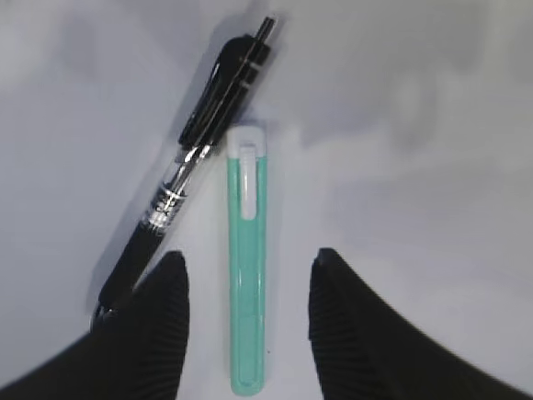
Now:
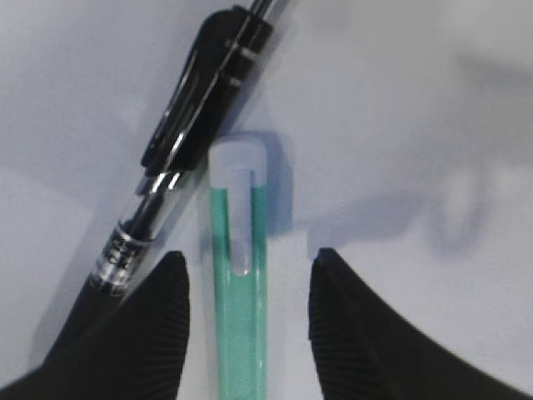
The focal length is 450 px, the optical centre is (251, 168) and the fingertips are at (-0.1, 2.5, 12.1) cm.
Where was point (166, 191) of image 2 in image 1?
[197, 159]
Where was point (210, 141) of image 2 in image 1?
[228, 124]
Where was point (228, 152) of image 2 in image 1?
[241, 133]
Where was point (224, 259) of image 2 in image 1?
[237, 207]
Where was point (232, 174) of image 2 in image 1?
[244, 149]
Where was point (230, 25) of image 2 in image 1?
[242, 47]
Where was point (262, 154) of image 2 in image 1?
[264, 135]
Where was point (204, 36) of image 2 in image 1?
[224, 55]
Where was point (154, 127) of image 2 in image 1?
[190, 113]
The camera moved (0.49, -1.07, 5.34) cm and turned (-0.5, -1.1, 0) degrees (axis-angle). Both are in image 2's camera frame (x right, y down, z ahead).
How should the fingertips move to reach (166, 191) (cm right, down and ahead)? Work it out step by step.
In image 1: (197, 159)
Lens distortion: small
With the camera's turn undone = (197, 159) rotated by (0.5, 1.1, 0) degrees = (206, 155)
Disparity in x = 206 - 166 = 40 px
Pixels from centre = 206 - 251 = -45 px
Depth = (focal length × move right - pixels from centre × move ahead) / disparity = (450 × 0.49 - (-45) × 5.34) / 40 = (220.5 - (-240.3)) / 40 = 460.8 / 40 = 11.5 cm
Right of the camera = (x - centre x) × depth / focal length = (166 - 251) × 11.5 / 450 = -2.2 cm
Down from the camera = (y - centre y) × depth / focal length = (191 - 168) × 11.5 / 450 = 0.6 cm
Offset = (right, down, depth) - fingertips = (-2.2, 0.6, 11.5) - (-0.1, 2.5, 12.1) = (-2.1, -1.9, -0.6) cm
If I closed now, would that point be between the fingertips? no
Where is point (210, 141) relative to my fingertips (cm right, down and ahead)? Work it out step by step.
In image 1: (228, 124)
Lens distortion: small
With the camera's turn undone = (228, 124) rotated by (0.5, 1.1, 0) degrees = (237, 120)
Disparity in x = 237 - 210 = 27 px
Pixels from centre = 237 - 251 = -14 px
Depth = (focal length × move right - pixels from centre × move ahead) / disparity = (450 × 0.49 - (-14) × 5.34) / 27 = (220.5 - (-74.76)) / 27 = 295.26 / 27 = 10.9 cm
Right of the camera = (x - centre x) × depth / focal length = (210 - 251) × 10.9 / 450 = -1.0 cm
Down from the camera = (y - centre y) × depth / focal length = (141 - 168) × 10.9 / 450 = -0.7 cm
Offset = (right, down, depth) - fingertips = (-1.0, -0.7, 10.9) - (-0.1, 2.5, 12.1) = (-0.9, -3.2, -1.2) cm
If I closed now, would that point be between the fingertips? no
